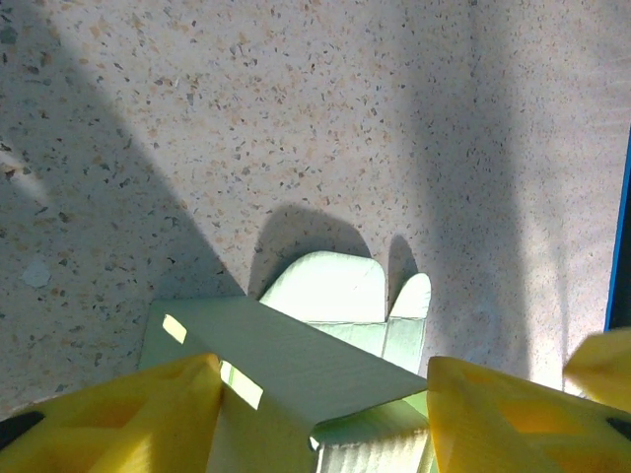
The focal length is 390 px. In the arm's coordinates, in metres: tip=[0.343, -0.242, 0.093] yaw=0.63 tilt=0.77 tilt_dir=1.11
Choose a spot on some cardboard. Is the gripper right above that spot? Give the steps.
Cardboard: pixel (327, 406)
Going straight down, the gripper lands at: (320, 376)
Gap right in the picture: about -0.007 m
Gap up in the picture: about 0.000 m
Picture right, in the arm's axes = (cos(yaw), sin(yaw)) = (cos(0.63), sin(0.63)) = (0.808, 0.589)
Picture up, in the arm's axes = (-sin(yaw), cos(yaw)) = (-0.589, 0.808)
Move = gap right * picture right + gap up * picture up = -0.007 * (0.808, 0.589) + 0.000 * (-0.589, 0.808) = (-0.006, -0.004) m
Target = tip + move = (0.343, -0.242) + (-0.006, -0.004) = (0.337, -0.246) m
Distance to move = sqrt((-0.006)^2 + (-0.004)^2) = 0.007 m
Lined up (within 0.02 m)? 0.007 < 0.02, so yes
